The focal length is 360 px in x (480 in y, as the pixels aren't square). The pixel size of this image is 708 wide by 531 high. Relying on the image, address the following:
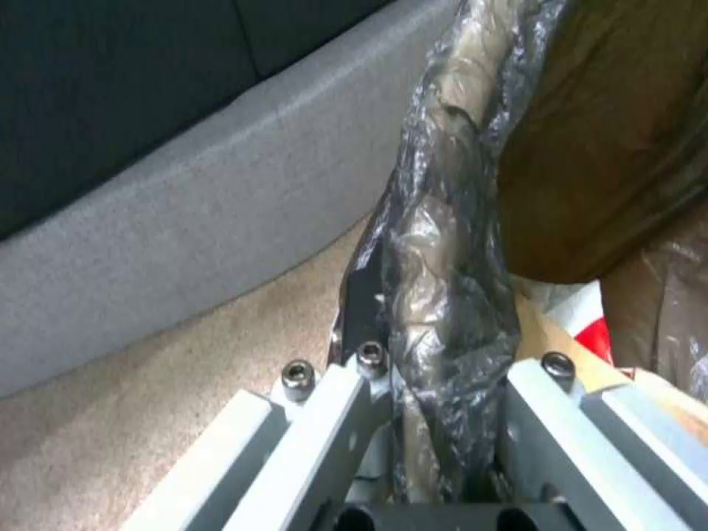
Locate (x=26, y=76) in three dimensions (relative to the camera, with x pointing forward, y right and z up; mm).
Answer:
(265, -242, 107)

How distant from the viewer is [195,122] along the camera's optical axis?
343 millimetres

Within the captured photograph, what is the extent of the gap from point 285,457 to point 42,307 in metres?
0.437

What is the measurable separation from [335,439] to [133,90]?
1.071 ft

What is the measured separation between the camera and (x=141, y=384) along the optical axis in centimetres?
43.8

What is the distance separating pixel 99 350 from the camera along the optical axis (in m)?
0.449

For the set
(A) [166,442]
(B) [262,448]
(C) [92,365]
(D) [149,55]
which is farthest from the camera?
(C) [92,365]

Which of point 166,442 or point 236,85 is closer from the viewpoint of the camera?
point 236,85

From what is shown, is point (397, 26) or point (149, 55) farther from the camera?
point (397, 26)

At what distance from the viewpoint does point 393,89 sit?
0.404 meters

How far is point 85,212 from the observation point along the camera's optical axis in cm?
32.5

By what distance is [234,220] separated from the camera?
395 mm

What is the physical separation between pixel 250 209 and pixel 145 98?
0.411ft

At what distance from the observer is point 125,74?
29.5 cm

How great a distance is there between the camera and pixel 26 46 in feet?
0.844

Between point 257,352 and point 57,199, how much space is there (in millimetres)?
224

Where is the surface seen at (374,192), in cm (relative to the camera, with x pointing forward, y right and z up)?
(47.5, 3.0, 7.5)

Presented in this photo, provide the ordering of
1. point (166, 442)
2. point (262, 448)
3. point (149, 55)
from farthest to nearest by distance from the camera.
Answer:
point (166, 442) → point (149, 55) → point (262, 448)

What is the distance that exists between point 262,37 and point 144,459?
0.355 metres

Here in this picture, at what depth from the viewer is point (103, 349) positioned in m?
0.449

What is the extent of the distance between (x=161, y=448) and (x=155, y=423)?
0.092 feet

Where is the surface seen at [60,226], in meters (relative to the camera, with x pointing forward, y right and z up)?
(0.323, -0.265, 0.029)
